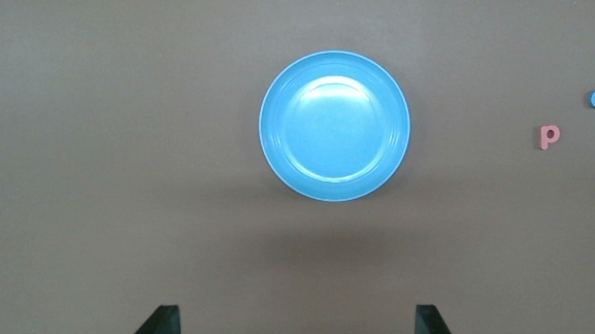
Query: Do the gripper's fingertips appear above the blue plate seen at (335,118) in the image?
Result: no
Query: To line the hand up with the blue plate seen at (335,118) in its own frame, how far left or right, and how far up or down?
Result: 25 millimetres to the right and 90 millimetres up
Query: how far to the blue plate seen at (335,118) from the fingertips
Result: 393 millimetres
